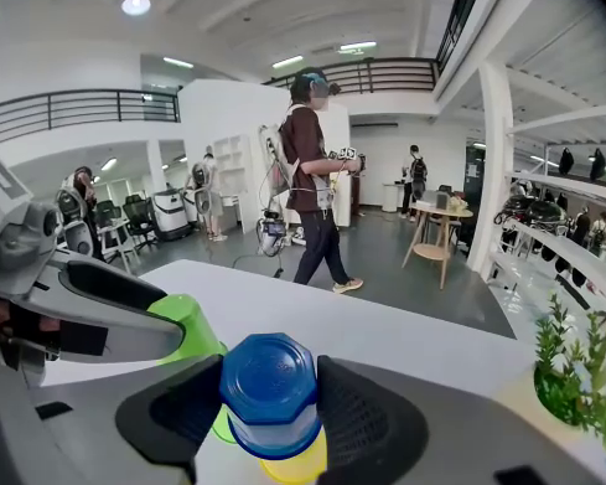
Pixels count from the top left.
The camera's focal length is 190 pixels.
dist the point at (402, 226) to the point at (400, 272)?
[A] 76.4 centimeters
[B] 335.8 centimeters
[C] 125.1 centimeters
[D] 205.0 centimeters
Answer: D
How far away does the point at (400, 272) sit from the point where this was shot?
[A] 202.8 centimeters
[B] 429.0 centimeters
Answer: A
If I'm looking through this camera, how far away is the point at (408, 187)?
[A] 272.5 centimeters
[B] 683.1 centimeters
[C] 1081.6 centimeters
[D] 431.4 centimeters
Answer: D
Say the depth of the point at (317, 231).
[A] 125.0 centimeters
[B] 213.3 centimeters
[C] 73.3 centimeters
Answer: A
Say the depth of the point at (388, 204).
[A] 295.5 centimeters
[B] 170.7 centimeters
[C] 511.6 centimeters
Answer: C
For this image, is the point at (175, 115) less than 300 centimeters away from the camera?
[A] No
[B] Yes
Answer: A
